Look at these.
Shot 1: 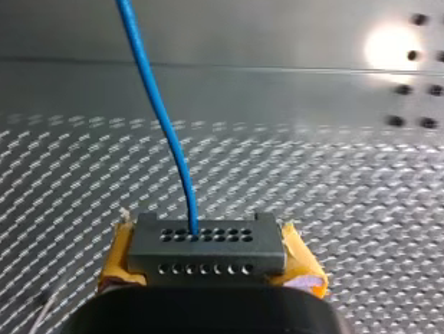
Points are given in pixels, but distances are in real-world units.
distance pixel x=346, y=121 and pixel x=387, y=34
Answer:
The distance from pixel x=346, y=121 to pixel x=387, y=34 is 8.3 centimetres.
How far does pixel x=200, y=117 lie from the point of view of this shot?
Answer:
The camera depth at pixel x=200, y=117 is 41.6 centimetres.
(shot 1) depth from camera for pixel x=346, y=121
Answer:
The camera sees pixel x=346, y=121 at a depth of 41.9 centimetres.
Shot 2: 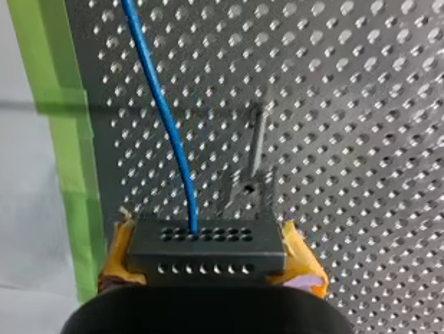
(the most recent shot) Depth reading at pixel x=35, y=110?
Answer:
The camera depth at pixel x=35, y=110 is 38.8 centimetres.
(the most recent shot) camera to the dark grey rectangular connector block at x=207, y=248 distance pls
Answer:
The camera sees the dark grey rectangular connector block at x=207, y=248 at a depth of 11.3 centimetres.
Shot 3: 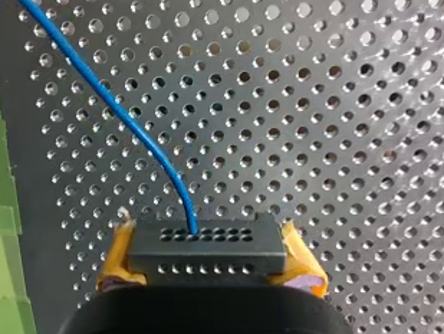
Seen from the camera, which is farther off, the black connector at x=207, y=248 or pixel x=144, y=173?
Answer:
Between the black connector at x=207, y=248 and pixel x=144, y=173, the object deeper in the scene is pixel x=144, y=173.
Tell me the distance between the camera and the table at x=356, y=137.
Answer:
From the viewpoint of this photo, the table at x=356, y=137 is 31.2 centimetres away.
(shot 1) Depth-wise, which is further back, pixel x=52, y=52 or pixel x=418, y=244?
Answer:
Of pixel x=52, y=52 and pixel x=418, y=244, the more distant from the viewpoint is pixel x=418, y=244.
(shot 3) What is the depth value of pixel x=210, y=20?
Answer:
The range from the camera to pixel x=210, y=20 is 29.2 centimetres.
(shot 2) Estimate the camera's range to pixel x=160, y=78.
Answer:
In camera coordinates, pixel x=160, y=78 has a depth of 35.7 centimetres.
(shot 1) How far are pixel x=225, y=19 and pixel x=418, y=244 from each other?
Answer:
The segment joining pixel x=225, y=19 and pixel x=418, y=244 has a length of 30.0 centimetres.
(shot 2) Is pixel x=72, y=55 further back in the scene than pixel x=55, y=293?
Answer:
no
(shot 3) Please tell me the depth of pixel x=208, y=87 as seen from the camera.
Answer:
The photo places pixel x=208, y=87 at a depth of 30.6 centimetres.
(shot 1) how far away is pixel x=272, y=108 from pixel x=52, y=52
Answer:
The distance separating pixel x=52, y=52 and pixel x=272, y=108 is roughly 21.1 centimetres.
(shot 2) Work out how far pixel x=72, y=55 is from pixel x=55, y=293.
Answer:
Measured in 3D, the distance from pixel x=72, y=55 to pixel x=55, y=293 is 29.2 centimetres.
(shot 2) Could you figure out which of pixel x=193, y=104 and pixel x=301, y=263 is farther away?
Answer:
Comparing pixel x=193, y=104 with pixel x=301, y=263, the object at greater depth is pixel x=193, y=104.
